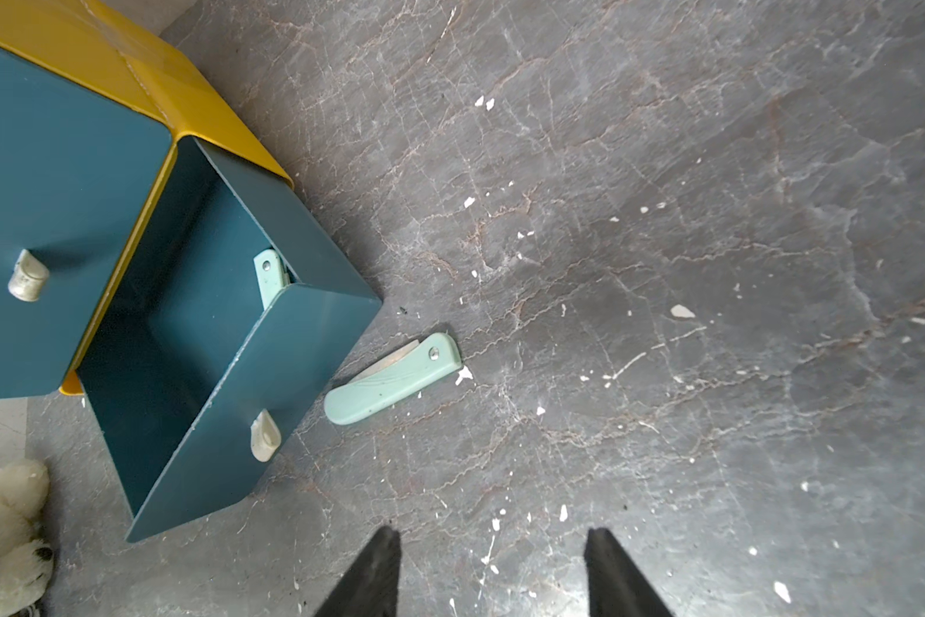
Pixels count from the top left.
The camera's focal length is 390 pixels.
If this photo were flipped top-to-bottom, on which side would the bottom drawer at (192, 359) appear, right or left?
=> left
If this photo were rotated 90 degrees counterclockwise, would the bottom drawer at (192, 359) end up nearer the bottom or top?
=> bottom
